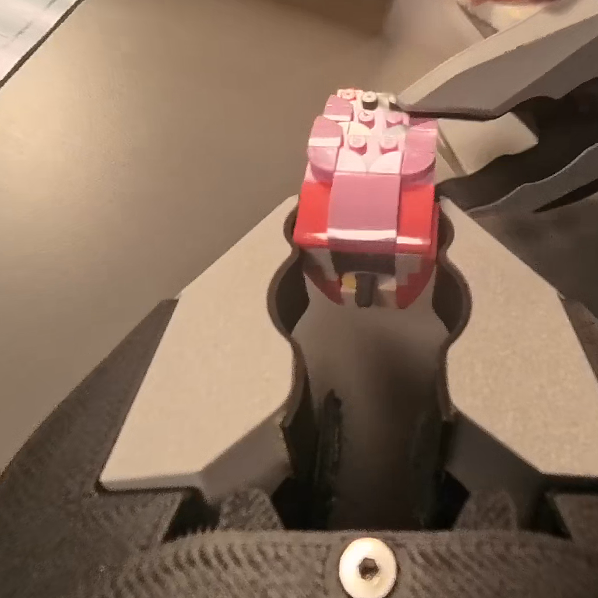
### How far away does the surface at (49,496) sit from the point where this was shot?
around 69 millimetres

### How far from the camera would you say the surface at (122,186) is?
around 182 millimetres

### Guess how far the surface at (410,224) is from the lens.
around 106 millimetres

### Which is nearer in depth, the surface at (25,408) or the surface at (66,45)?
the surface at (25,408)

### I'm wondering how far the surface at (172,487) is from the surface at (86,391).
around 24 millimetres

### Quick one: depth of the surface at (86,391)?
around 82 millimetres

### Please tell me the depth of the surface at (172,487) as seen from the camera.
around 69 millimetres

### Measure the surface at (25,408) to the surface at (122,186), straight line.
around 82 millimetres

